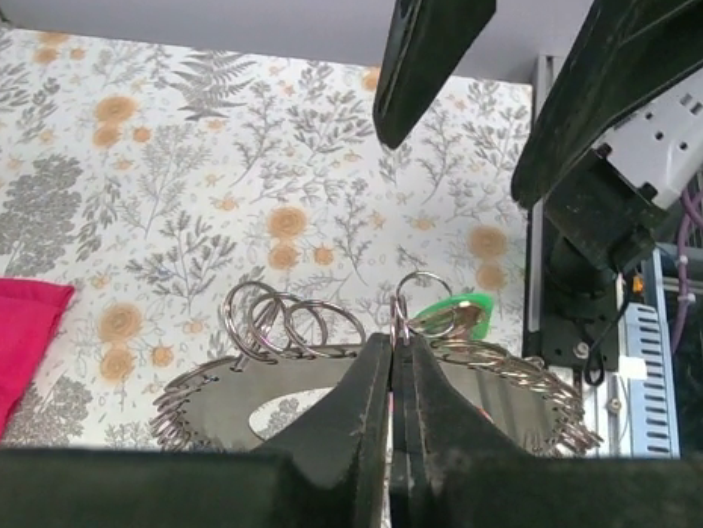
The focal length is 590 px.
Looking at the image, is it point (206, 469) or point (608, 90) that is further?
point (608, 90)

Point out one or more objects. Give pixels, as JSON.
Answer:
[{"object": "keyring", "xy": [402, 310]}]

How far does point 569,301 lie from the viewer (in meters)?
0.528

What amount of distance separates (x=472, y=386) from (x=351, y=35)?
2.252ft

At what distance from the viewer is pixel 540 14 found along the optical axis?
681 mm

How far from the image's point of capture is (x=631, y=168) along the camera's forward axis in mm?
422

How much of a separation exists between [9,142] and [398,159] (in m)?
0.430

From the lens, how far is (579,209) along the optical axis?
17.49 inches

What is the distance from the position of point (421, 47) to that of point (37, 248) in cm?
57.4

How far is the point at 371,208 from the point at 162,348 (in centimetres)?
24.2

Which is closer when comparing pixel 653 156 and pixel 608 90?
pixel 608 90

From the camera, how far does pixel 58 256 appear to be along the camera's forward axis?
59.8 cm

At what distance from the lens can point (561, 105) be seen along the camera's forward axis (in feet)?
0.373

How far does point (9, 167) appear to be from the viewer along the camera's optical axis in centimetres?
66.4

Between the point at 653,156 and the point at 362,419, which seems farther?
the point at 653,156

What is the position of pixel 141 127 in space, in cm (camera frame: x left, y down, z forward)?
(23.5, -15.3, 68.6)

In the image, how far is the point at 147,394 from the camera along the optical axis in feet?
1.697

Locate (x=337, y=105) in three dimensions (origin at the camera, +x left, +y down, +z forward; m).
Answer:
(0.015, -0.185, 0.693)
